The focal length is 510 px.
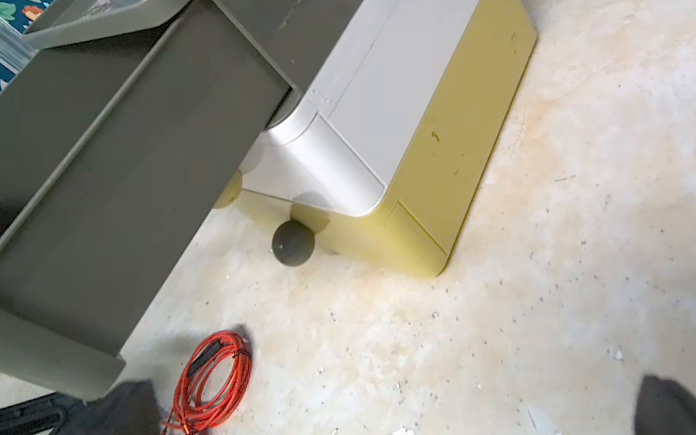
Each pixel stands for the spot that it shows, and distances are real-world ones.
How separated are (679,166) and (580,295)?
84mm

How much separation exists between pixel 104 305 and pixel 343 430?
6.52 inches

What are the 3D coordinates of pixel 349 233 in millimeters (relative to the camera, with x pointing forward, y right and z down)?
(305, 3, 7)

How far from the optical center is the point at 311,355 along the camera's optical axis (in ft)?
1.154

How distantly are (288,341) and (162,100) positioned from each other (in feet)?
0.711

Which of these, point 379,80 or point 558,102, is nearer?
point 379,80

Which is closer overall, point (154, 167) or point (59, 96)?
point (154, 167)

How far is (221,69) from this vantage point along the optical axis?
0.661ft

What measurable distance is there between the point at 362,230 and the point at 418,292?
0.207 feet

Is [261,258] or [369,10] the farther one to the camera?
[261,258]

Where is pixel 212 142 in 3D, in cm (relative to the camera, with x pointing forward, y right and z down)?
(20.6, -5.3, -2.9)

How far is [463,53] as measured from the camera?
0.978 ft

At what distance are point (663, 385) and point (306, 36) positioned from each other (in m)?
0.180

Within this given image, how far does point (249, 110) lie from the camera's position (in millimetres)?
214

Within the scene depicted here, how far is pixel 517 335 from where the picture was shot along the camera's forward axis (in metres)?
0.272

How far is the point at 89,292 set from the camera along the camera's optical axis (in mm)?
188

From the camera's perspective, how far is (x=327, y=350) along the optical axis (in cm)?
34.5

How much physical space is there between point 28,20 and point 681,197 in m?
0.868

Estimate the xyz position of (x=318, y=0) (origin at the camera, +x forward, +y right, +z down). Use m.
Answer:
(0.221, -0.013, -0.092)

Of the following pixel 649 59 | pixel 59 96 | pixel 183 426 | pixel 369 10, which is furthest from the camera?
pixel 183 426

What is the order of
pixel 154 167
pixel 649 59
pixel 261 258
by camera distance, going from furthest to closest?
pixel 261 258
pixel 649 59
pixel 154 167

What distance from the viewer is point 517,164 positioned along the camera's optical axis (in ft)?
1.058

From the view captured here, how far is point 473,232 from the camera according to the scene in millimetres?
318
